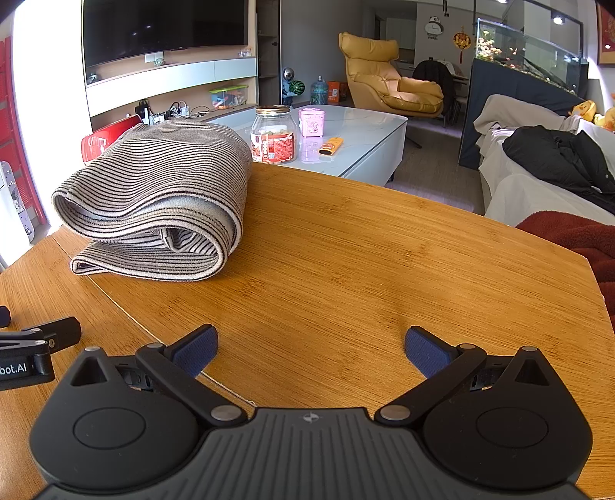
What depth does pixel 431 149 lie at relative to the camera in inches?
88.16

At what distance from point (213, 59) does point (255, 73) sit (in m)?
0.498

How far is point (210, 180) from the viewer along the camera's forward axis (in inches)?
7.38

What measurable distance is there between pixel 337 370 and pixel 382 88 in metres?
2.200

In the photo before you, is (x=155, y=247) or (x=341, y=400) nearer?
(x=341, y=400)

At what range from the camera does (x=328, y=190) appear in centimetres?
30.1

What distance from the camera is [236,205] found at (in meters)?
0.193

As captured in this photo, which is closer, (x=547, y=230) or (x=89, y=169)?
(x=89, y=169)

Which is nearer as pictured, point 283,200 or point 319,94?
point 283,200

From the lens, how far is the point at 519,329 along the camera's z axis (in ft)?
0.509

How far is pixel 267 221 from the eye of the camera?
9.99 inches

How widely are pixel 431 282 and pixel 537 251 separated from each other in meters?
0.148

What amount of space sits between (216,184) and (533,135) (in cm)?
114.3

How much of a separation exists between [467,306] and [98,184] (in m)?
0.290

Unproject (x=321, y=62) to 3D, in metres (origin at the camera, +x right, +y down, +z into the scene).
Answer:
(0.145, -2.850, 3.398)

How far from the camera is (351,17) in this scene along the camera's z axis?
353.5 centimetres

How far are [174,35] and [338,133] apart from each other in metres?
1.816

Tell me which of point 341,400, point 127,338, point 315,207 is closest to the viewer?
point 341,400

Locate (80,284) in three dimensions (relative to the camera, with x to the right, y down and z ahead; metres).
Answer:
(-0.197, 0.020, 0.186)

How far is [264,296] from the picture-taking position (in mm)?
183

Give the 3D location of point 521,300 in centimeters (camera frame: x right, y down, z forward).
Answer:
(16.1, 3.0, 17.6)

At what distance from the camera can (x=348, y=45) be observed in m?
1.977

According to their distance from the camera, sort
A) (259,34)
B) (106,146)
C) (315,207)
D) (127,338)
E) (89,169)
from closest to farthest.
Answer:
(127,338)
(89,169)
(315,207)
(106,146)
(259,34)
